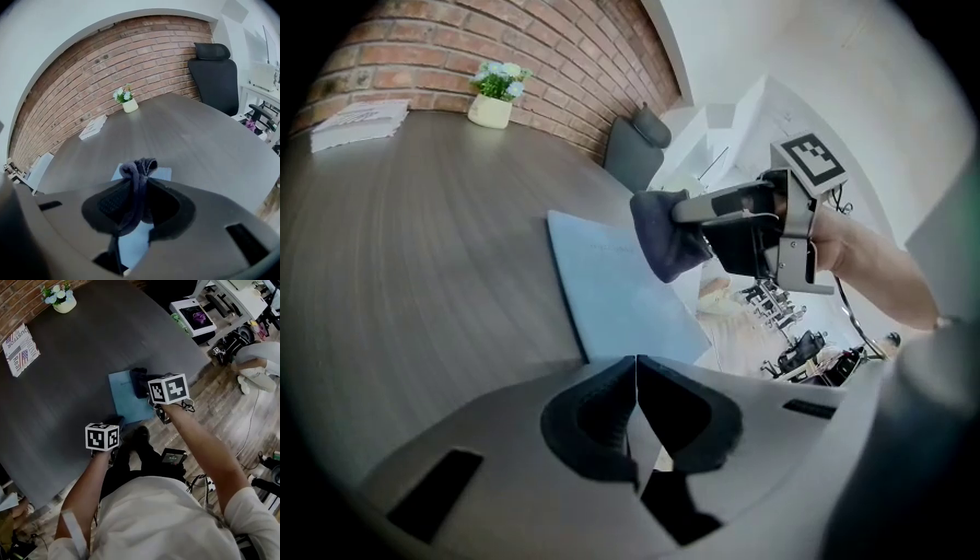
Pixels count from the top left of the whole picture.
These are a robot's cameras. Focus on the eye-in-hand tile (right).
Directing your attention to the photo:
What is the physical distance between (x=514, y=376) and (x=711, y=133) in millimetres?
2113

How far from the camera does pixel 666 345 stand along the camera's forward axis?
15.1 cm

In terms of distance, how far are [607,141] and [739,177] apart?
5311mm

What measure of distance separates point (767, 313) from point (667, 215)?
4.510 meters

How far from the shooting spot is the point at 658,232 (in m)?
0.175

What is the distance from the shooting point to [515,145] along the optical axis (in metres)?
0.267

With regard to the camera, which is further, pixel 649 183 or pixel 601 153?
pixel 649 183

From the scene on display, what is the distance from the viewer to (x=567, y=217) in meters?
0.189

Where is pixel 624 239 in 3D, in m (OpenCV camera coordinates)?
(-0.012, -0.057, 0.241)

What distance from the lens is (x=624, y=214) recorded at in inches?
13.80

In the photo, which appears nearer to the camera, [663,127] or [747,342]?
[663,127]

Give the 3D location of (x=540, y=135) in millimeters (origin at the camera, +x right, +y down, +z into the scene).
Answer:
(-328, -513, 439)

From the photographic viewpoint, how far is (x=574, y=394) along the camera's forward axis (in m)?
0.063

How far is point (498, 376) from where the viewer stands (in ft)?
0.222

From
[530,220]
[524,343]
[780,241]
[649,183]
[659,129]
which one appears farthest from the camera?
[649,183]

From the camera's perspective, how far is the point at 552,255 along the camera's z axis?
0.491 feet

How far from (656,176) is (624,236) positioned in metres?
1.219

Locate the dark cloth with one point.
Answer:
(663, 237)
